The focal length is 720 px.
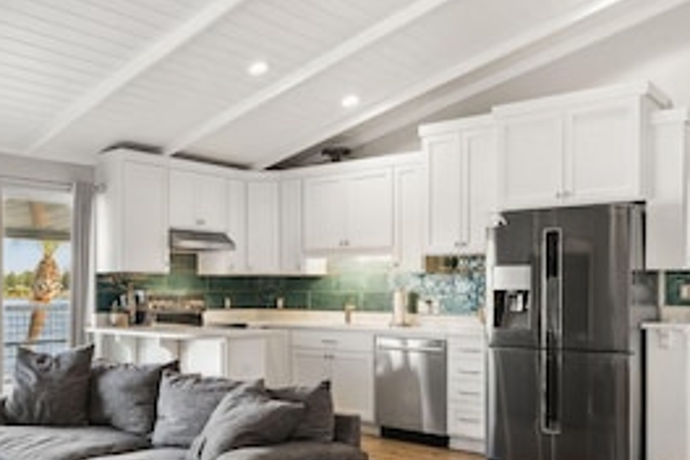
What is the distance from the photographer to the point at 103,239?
601 cm

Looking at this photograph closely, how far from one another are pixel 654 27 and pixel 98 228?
470 centimetres

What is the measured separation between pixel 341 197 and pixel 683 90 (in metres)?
2.77

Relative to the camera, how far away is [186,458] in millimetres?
3341

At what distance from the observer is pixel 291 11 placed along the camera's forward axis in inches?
195

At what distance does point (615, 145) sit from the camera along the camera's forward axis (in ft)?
18.1

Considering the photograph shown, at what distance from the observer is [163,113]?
578 centimetres

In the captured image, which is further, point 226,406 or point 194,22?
point 194,22

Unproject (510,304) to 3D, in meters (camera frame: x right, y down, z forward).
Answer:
(1.14, 0.57, 5.65)

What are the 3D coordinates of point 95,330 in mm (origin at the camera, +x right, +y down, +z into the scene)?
(-2120, 848, 5771)

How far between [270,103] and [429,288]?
2.30m

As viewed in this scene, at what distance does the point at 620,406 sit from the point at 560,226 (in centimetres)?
126

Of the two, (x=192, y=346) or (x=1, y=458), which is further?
(x=192, y=346)

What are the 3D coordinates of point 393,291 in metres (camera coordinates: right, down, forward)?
(0.40, 0.62, 7.25)

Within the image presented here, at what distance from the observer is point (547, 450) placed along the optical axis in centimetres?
538

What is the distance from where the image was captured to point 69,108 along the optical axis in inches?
204

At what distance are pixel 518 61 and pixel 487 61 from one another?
523mm

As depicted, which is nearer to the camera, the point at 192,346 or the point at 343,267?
the point at 192,346

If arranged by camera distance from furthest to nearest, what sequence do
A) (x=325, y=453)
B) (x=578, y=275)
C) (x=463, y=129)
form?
(x=463, y=129)
(x=578, y=275)
(x=325, y=453)

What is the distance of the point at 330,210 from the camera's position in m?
7.24

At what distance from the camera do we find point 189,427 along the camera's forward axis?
359 cm

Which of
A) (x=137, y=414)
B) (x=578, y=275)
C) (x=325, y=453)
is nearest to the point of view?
(x=325, y=453)

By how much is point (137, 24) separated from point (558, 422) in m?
3.89
